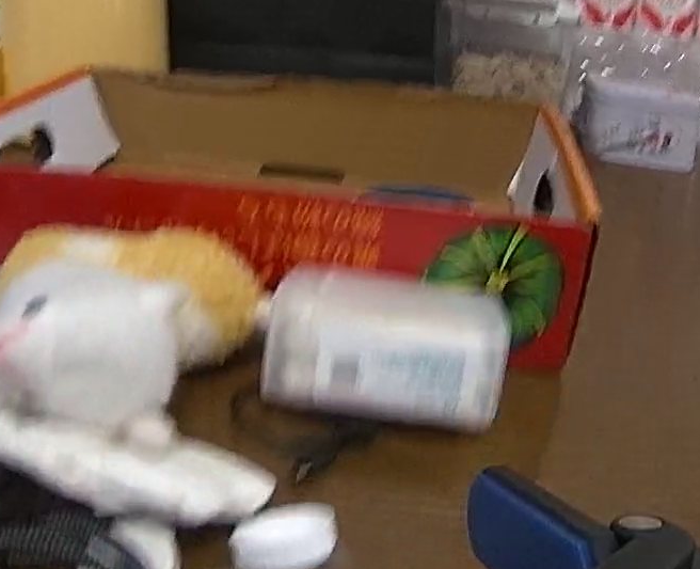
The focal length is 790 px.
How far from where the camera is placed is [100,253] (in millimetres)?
271

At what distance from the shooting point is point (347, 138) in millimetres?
536

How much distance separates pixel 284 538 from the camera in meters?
0.213

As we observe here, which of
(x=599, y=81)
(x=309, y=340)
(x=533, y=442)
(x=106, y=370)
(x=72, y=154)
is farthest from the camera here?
(x=599, y=81)

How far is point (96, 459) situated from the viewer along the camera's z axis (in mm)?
209

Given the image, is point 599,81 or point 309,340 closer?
point 309,340

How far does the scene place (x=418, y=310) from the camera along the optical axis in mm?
279

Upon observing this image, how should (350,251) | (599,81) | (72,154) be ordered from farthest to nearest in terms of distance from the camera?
(599,81) > (72,154) > (350,251)

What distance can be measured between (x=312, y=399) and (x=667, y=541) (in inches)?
7.62

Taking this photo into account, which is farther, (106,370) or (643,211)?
(643,211)

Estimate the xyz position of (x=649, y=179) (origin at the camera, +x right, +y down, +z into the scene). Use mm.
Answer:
(251, -85, 624)

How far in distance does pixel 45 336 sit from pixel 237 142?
0.357 m

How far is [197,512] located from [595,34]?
0.635 meters

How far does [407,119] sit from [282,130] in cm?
8.7

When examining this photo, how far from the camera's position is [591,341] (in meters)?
0.371

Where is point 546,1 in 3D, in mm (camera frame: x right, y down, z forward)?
(165, -225, 601)

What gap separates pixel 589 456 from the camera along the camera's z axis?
28.9cm

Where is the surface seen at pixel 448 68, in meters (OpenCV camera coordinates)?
(0.092, -0.191, 0.691)

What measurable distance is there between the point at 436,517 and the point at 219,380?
0.358 feet

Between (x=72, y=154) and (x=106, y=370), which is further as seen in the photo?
(x=72, y=154)

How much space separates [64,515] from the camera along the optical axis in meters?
0.211

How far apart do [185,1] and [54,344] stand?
55.0 centimetres

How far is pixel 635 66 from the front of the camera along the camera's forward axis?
0.707 metres
